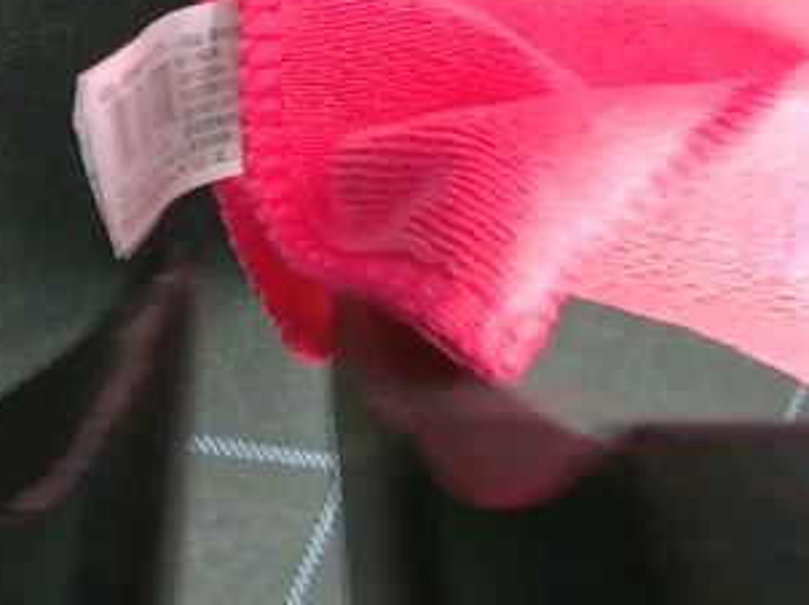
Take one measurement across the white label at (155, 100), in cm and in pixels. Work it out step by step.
Actual span ≈ 2.2 cm
Edge pixels: (121, 52), (213, 181)
Span in the image = √((213 − 121)² + (181 − 52)²) = 158 px
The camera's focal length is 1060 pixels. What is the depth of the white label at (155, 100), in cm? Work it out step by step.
Depth = focal length × actual span ÷ span in the image = 1060 × 2.2 ÷ 158 = 14.8 cm
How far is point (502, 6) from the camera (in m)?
0.15
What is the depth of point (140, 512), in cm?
9.4
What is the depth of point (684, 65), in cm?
16.8
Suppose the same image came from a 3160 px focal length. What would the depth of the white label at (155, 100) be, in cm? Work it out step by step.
Depth = focal length × actual span ÷ span in the image = 3160 × 2.2 ÷ 158 = 44.0 cm
